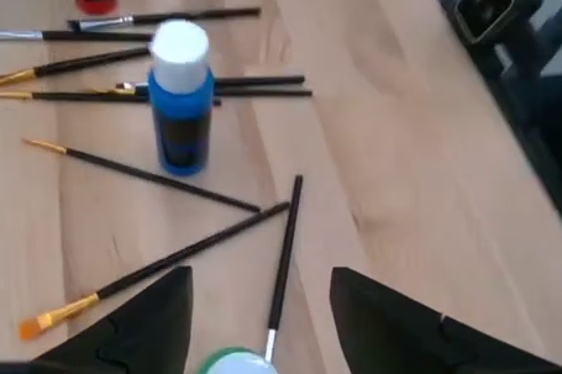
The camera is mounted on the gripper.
1. Suppose I mirror this picture across its vertical axis. Would the white cap at [179, 46] then appear on the left or right?
Right
2. Which image half, left or right, should the arm drop a lid in so it is on the other side from the blue bottle at [179, 74]?
Right
3. To push the blue bottle at [179, 74] off the nearer of the photo's left and right edges, which side of it do I poke, left or right?
Right
